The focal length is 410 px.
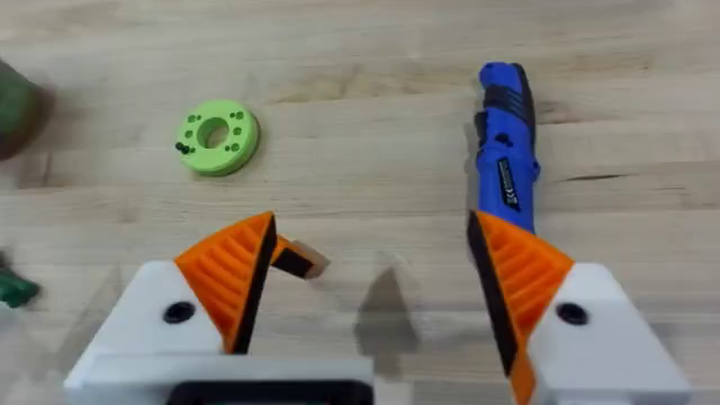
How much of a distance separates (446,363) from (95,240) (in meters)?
0.393

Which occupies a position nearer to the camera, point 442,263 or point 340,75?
point 442,263

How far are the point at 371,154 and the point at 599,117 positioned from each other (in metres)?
0.226

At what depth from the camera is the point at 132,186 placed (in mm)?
467

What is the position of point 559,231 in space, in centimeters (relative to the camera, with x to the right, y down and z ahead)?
(17.8, 3.2, 37.5)

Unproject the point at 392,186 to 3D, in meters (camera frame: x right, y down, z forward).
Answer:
(0.028, -0.010, 0.415)

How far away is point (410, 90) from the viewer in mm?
446

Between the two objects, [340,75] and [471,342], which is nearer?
[471,342]

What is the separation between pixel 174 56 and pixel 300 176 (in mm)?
245

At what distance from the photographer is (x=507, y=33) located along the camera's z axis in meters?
0.448

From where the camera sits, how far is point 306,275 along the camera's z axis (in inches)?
15.55

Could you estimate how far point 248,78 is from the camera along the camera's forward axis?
0.488 metres

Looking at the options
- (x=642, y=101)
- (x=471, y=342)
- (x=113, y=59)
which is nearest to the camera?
(x=471, y=342)

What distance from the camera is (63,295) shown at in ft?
1.438

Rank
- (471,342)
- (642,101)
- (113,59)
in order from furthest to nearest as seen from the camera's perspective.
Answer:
(113,59), (642,101), (471,342)

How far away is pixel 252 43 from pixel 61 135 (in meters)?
0.264

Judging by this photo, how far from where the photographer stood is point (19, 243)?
46.9cm

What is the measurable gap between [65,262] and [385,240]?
353 millimetres

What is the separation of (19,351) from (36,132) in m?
0.265

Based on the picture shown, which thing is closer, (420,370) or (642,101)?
(420,370)

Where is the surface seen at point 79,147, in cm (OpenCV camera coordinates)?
(-34.6, -5.9, 49.8)

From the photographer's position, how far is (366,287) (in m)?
0.389

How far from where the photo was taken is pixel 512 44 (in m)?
0.442
